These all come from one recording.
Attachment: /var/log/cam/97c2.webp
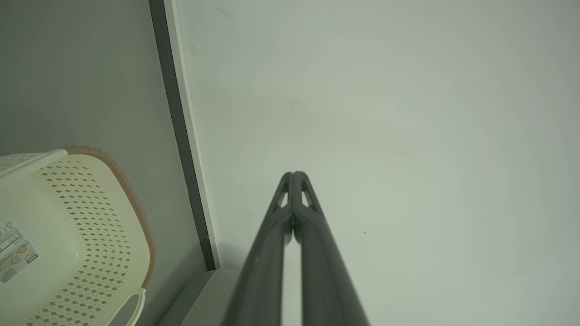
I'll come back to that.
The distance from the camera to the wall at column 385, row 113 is 0.49 meters.
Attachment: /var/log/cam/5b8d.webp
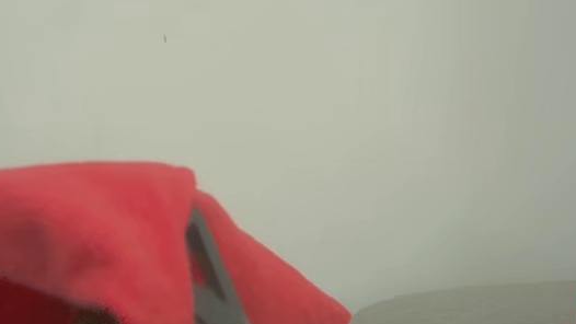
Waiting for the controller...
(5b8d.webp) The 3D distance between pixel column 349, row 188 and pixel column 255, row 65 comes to 0.18 meters.
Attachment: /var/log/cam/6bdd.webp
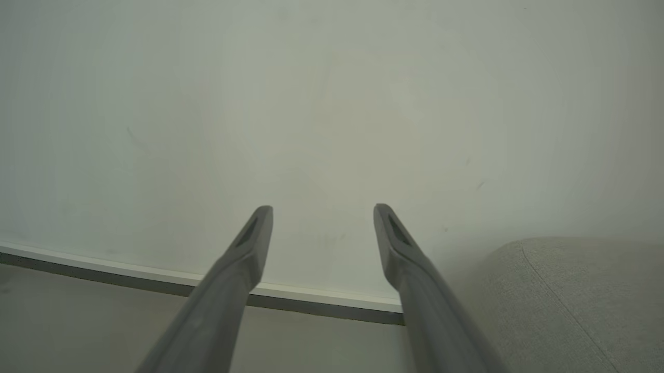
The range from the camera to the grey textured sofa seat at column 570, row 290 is 0.23 meters.
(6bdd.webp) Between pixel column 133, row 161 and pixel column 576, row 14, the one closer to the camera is pixel column 576, row 14.
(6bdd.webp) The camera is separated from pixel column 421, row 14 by 0.31 meters.
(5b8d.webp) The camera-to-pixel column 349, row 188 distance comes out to 0.63 meters.
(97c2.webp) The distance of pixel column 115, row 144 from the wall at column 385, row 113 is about 0.58 meters.
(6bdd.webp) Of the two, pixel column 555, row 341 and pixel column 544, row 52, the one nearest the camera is pixel column 555, row 341.
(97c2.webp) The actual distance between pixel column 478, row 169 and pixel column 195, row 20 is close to 0.71 meters.
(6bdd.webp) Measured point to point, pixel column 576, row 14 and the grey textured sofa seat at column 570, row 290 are 0.32 meters apart.
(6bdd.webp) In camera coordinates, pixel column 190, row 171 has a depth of 0.44 meters.
